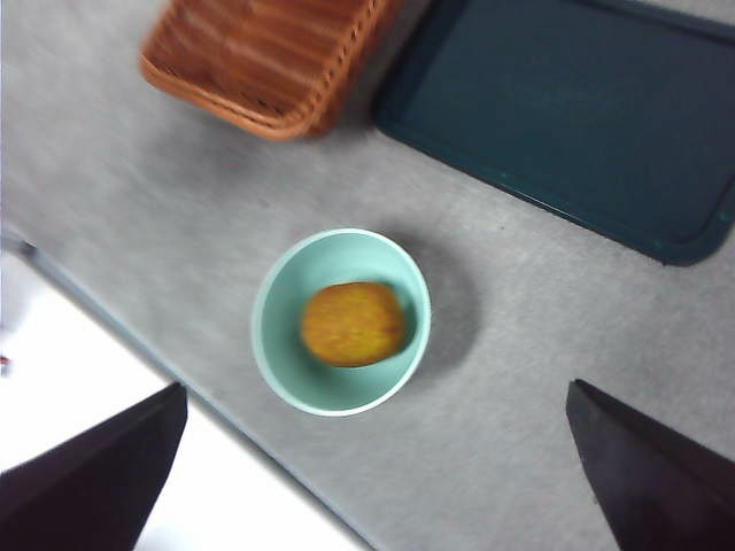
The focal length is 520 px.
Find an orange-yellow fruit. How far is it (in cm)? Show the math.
Pixel: (351, 324)
Edge pixels: (300, 324), (404, 324)
Apparent size = 404 − 300 = 104 px
True size ≈ 7.1 cm
Depth = focal length × true size / apparent size = 520 × 7.1 / 104 = 35.5 cm
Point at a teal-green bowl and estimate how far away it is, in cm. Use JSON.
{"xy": [276, 344], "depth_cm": 34.1}
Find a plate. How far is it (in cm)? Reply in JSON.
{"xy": [563, 115], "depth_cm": 36.7}
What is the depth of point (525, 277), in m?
0.353
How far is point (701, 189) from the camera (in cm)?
32.7
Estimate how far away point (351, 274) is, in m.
0.371
